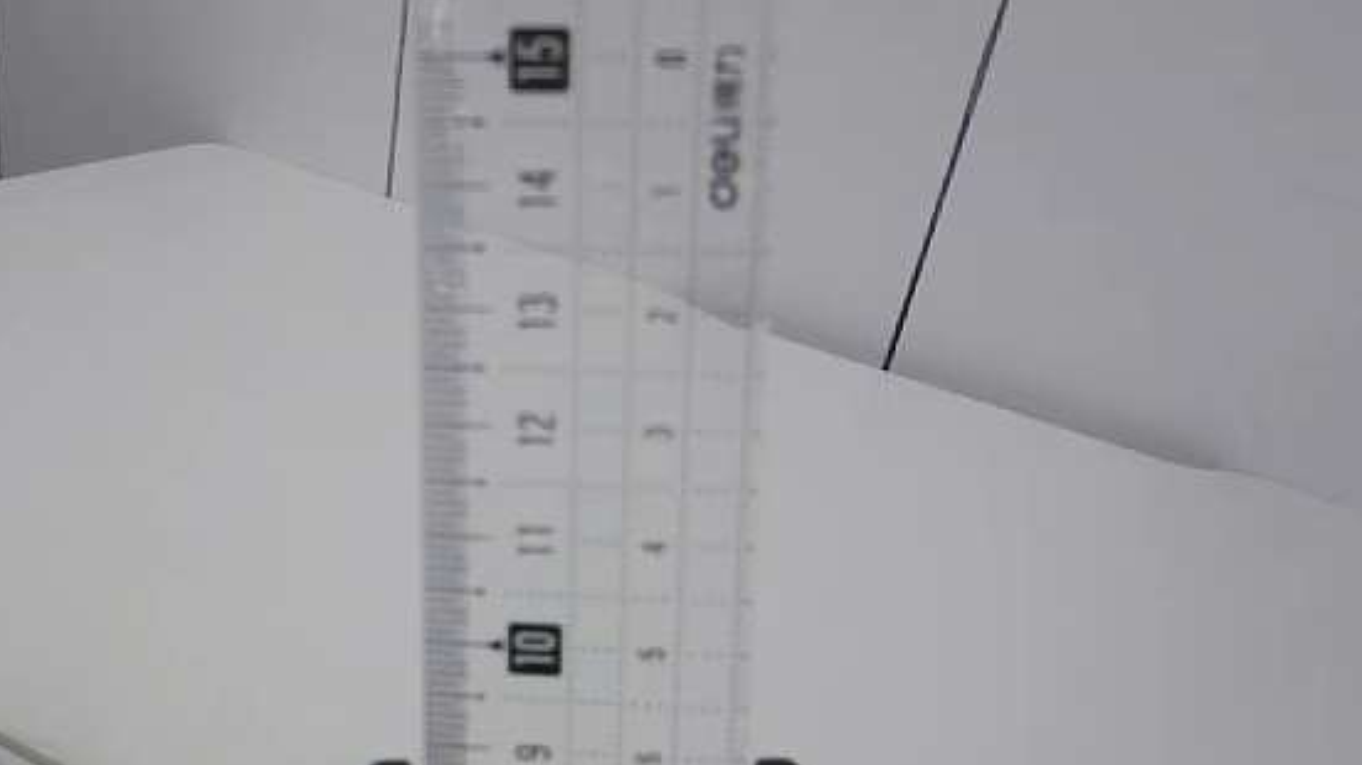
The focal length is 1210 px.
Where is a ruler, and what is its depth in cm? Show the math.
Position in the image: (583, 489)
Edges: (425, 587), (746, 587)
Apparent span = 746 - 425 = 321 px
True span ≈ 2.9 cm
Distance = focal length × true span / apparent span = 1210 × 2.9 / 321 = 10.9 cm
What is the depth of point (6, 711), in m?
0.392
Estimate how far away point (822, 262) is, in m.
0.811
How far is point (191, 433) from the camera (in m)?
0.571
